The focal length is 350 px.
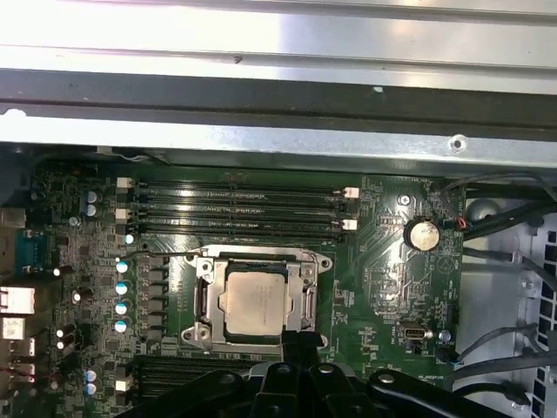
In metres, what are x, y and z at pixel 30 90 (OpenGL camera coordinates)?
(-0.064, 0.032, -0.089)

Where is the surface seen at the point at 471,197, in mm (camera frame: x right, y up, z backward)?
(146, 13, -257)

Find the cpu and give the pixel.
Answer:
[255,303]

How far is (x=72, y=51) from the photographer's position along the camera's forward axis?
256 millimetres

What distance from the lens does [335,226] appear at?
0.237m

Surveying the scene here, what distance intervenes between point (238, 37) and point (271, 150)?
0.677 feet

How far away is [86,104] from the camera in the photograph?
0.089 m

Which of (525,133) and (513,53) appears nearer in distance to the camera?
(525,133)

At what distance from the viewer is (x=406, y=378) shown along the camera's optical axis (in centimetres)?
10.8

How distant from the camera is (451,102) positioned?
89 mm

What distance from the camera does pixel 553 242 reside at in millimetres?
242

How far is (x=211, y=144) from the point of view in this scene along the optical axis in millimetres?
90

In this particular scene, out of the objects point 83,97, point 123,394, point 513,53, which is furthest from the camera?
point 513,53

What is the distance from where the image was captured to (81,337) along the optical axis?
0.241 meters

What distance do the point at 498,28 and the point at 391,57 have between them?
0.269ft

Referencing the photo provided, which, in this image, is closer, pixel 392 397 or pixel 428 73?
pixel 392 397

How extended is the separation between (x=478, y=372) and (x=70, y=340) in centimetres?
26.8

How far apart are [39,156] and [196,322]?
0.142 metres
